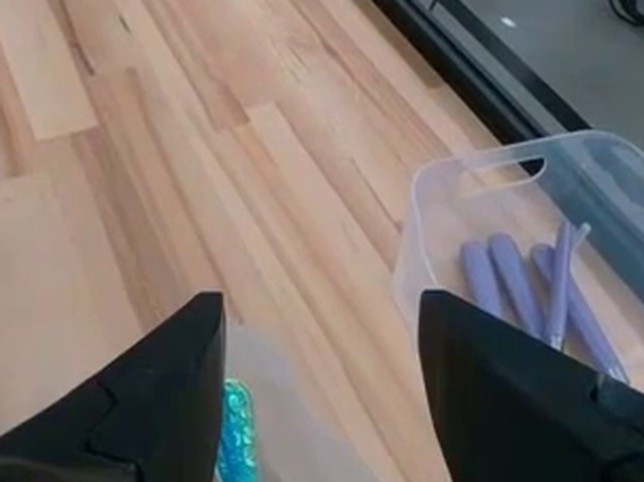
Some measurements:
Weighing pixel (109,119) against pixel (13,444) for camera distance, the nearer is pixel (13,444).
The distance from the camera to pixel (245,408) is 30 cm.
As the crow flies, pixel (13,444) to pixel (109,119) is 41 cm.
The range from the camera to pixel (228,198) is 42 cm.
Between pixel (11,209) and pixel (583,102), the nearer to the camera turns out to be pixel (11,209).
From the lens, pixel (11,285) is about 36 cm away.
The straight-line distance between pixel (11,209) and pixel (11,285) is 5 cm.
